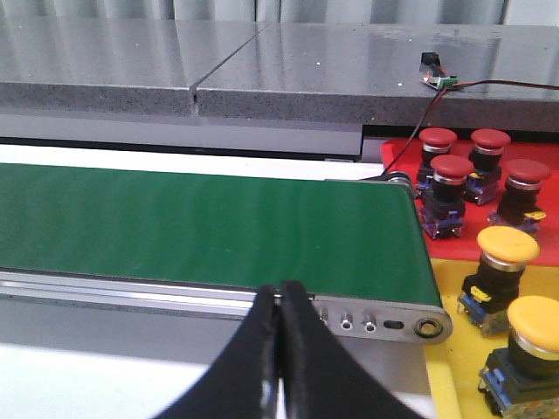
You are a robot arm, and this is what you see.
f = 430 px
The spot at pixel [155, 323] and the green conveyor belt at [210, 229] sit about 86 millimeters from each other.
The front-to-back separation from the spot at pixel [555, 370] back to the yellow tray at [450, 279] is 120 millimeters.
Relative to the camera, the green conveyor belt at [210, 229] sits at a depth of 325 millimeters.
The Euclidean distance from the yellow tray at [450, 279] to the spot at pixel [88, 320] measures 290 millimeters.
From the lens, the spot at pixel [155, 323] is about 335 millimeters away.
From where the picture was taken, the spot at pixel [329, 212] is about 344 millimeters away.
